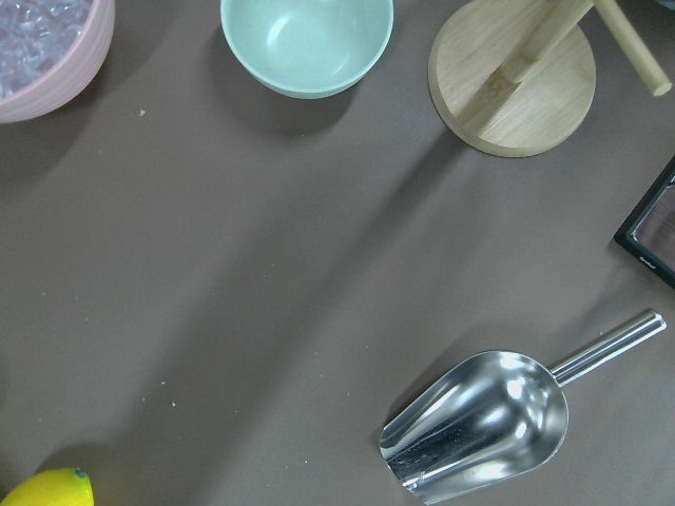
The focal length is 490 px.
Q1. How far is the spot at pixel column 366, row 119 from where the picture was taken? No need to be exact.
A1. Its depth is about 17 inches.

Q2. Could you work out the distance between the spot at pixel column 351, row 414 and the spot at pixel column 237, row 117? No need to be exact.
A2. Best guess: 11 inches.

Q3. What distance separates the spot at pixel column 27, row 428 from the camera? No need to be exact.
A3. I'd estimate 15 inches.

Q4. Measure the spot at pixel column 366, row 119 to the spot at pixel column 307, row 459, straight line. No need to be exact.
A4. It comes to 11 inches.

Q5. the depth at the spot at pixel column 351, row 414? No need to be exact.
A5. The depth is 16 inches.

Q6. Could you tell me how far apart the spot at pixel column 27, row 428 and the spot at pixel column 248, row 130 really are? No need to be exact.
A6. It's about 12 inches.

Q7. What's the camera depth reading for the spot at pixel column 307, row 459? No need to be exact.
A7. Its depth is about 16 inches.

